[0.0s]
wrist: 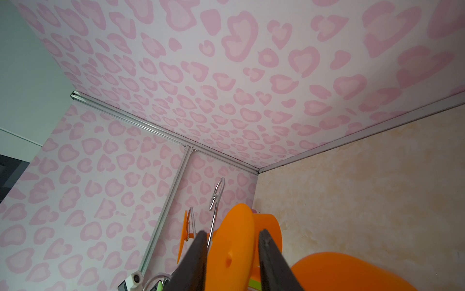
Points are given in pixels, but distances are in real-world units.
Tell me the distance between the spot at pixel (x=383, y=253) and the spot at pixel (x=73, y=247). about 953 millimetres
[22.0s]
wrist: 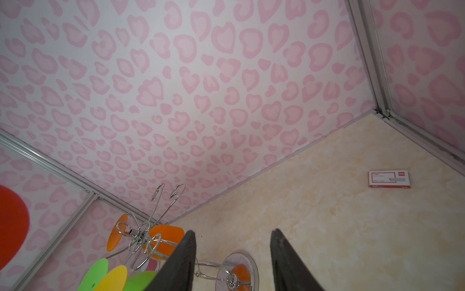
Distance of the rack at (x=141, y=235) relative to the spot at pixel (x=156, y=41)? about 488 millimetres
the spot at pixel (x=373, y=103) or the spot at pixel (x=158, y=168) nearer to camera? the spot at pixel (x=373, y=103)
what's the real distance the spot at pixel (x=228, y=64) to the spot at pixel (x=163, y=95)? about 249 millimetres
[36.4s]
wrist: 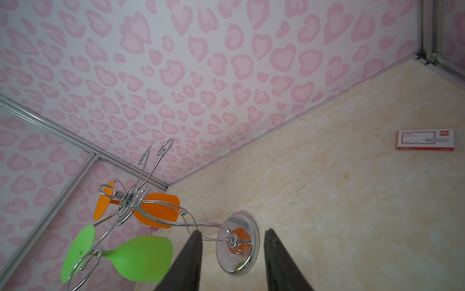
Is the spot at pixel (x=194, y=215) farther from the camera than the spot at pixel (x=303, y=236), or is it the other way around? the spot at pixel (x=194, y=215)
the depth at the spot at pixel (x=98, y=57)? about 516 millimetres
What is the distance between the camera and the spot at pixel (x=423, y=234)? about 258 millimetres
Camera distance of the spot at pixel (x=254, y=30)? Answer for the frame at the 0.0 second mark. about 305 millimetres
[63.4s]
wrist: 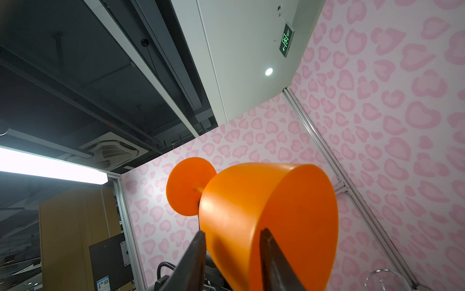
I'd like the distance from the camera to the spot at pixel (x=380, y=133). about 538 millimetres
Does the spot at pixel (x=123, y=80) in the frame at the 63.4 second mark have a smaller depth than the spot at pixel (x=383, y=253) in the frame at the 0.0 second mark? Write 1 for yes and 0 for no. 0
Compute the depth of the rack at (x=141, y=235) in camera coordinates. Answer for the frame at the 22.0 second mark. about 321 millimetres
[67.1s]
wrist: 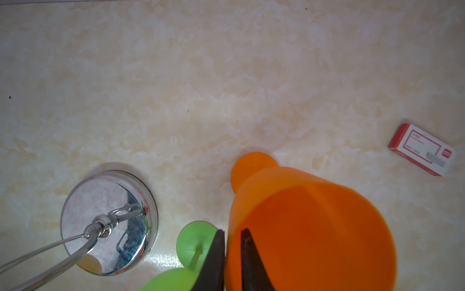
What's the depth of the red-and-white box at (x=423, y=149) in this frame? about 224 millimetres
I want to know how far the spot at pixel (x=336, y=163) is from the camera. about 242 millimetres
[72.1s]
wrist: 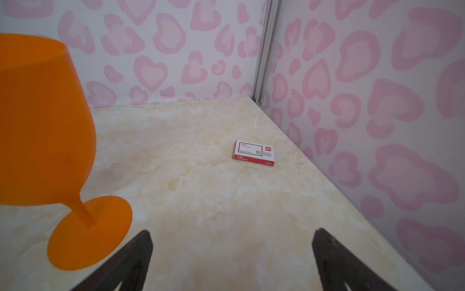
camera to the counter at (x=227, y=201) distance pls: about 221 millimetres
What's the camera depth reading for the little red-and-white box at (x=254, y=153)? about 280 millimetres
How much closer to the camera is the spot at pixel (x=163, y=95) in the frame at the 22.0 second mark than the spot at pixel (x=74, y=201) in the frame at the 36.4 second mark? 123 millimetres
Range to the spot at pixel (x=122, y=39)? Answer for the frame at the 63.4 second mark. about 1354 millimetres
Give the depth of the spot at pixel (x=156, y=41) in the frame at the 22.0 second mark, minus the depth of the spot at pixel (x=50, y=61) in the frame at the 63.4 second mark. -1424 millimetres
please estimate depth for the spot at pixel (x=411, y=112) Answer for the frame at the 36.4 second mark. about 355 millimetres
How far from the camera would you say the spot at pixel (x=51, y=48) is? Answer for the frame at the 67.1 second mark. about 273 millimetres
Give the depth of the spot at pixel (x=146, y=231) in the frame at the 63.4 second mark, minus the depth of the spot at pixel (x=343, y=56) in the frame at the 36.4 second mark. 338 millimetres
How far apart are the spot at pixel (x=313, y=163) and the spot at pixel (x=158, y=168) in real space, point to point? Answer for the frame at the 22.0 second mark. about 651 millimetres
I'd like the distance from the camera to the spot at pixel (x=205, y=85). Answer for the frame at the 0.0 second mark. about 478 millimetres
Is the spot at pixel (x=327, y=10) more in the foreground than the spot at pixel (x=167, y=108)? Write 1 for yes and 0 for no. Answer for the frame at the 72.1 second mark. 1
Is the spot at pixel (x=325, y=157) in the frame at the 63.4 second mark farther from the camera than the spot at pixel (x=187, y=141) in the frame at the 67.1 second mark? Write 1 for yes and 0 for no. 1
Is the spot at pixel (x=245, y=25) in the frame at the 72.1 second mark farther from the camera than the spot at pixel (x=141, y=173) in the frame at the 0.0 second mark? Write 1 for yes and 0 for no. 0
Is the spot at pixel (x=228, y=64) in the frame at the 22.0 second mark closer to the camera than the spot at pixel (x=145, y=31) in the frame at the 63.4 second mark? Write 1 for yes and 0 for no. 1
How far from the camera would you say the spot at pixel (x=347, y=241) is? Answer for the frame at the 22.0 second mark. about 370 millimetres
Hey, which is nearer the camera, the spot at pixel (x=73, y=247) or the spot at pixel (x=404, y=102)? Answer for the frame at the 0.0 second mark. the spot at pixel (x=404, y=102)
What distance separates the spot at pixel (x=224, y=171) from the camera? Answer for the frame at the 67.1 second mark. about 251 millimetres
